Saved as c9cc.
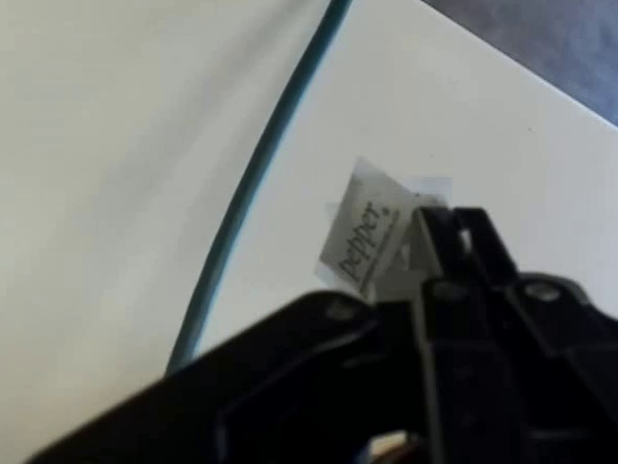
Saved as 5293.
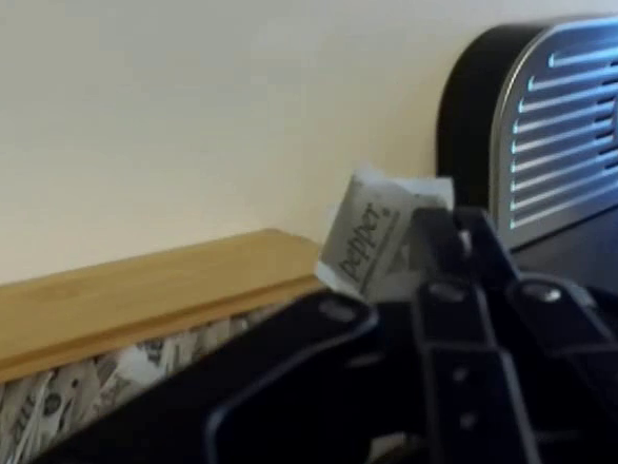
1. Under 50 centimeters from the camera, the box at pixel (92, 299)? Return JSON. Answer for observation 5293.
{"value": true}
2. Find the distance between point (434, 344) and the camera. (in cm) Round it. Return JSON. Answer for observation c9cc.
{"value_cm": 11}
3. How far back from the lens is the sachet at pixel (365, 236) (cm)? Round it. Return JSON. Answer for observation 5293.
{"value_cm": 17}
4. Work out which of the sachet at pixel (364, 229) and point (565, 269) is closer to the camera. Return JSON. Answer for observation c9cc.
{"value": "sachet at pixel (364, 229)"}
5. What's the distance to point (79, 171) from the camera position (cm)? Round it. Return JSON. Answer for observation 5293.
{"value_cm": 29}
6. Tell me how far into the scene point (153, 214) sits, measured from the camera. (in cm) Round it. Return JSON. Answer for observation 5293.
{"value_cm": 32}
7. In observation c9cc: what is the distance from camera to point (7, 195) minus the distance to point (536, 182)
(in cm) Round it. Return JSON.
{"value_cm": -14}
